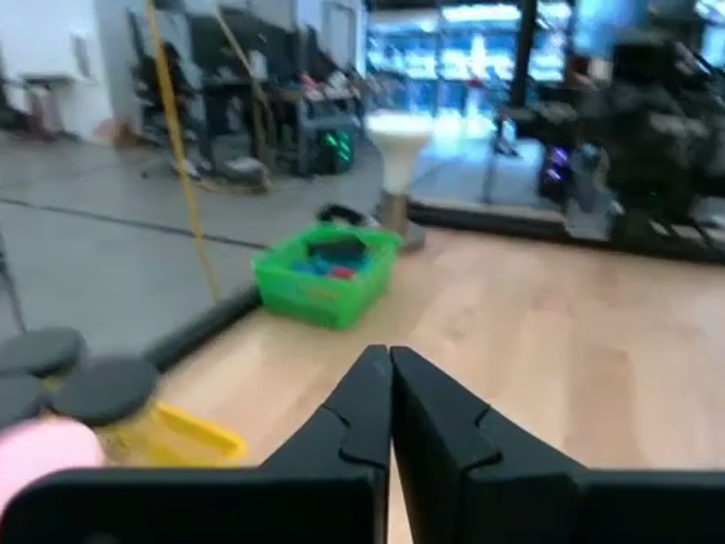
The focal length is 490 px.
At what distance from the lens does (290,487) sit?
0.035 metres

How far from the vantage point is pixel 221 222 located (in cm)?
342.9

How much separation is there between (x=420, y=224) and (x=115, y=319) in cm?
182.1

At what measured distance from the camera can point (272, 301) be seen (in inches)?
18.85

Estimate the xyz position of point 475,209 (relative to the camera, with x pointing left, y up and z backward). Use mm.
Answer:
(-182, 102, -808)

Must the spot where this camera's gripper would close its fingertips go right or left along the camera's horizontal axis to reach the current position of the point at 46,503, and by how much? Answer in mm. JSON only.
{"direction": "left", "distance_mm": 29}

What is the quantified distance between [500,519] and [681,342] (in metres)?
0.500

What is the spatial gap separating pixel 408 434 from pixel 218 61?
4574 millimetres

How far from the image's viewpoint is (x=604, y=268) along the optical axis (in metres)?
0.623

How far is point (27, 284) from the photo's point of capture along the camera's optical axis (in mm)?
2439

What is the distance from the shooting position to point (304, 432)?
0.220 ft

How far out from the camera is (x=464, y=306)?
1.710 ft

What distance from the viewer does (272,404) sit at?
0.361 m

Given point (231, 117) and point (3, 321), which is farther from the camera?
point (231, 117)

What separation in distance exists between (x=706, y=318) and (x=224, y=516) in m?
0.593

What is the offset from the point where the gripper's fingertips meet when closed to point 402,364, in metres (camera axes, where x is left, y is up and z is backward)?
(-0.002, 0.002, 0.016)

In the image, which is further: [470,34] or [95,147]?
[95,147]

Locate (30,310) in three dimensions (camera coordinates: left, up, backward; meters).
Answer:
(1.539, -0.179, -2.184)

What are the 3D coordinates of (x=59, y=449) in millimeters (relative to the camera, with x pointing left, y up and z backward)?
(111, -65, -172)

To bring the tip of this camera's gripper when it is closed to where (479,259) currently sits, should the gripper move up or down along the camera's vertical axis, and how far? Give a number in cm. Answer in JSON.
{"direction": "up", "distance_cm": 3.7}

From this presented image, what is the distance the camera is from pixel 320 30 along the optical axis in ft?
14.238

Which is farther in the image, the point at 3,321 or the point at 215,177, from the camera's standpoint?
the point at 215,177

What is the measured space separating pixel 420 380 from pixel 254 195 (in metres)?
4.214

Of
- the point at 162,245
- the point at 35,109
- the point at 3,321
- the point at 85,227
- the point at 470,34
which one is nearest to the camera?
the point at 3,321

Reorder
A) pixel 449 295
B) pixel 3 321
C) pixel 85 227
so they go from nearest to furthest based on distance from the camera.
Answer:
pixel 449 295
pixel 3 321
pixel 85 227

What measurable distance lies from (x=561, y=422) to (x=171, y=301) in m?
2.227

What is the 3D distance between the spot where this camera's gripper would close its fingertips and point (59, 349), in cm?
20.5
